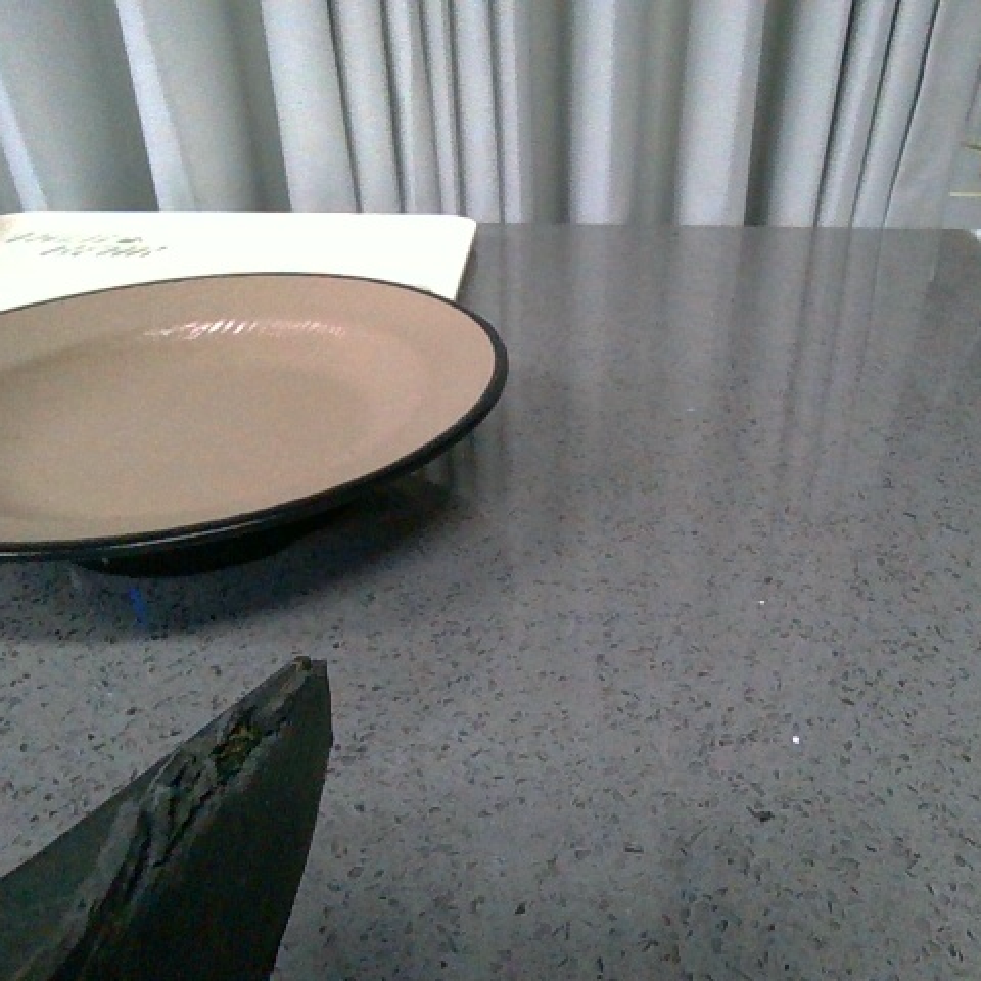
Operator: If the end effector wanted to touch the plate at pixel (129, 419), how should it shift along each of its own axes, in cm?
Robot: 17.3 cm to the left, then 5.5 cm down, then 19.9 cm forward
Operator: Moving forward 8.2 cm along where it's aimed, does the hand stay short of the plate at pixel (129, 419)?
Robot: Yes
